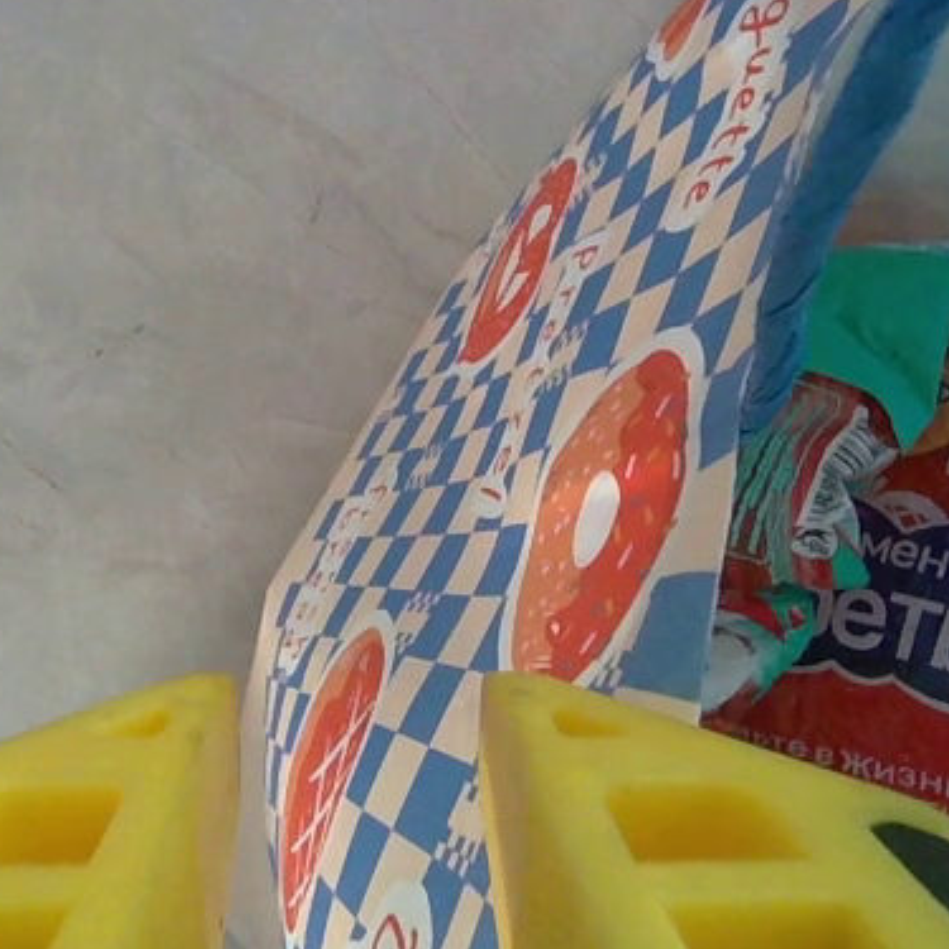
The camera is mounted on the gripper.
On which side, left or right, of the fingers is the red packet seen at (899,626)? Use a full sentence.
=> The red packet seen at (899,626) is positioned to the gripper's right.
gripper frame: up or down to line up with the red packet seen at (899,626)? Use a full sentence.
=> In the gripper frame, the vertical direction toward the red packet seen at (899,626) is down.
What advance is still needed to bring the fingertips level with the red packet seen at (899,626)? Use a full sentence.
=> Projected onto the approach axis, the distance from the fingertips to the red packet seen at (899,626) comes to 13.0 centimetres.
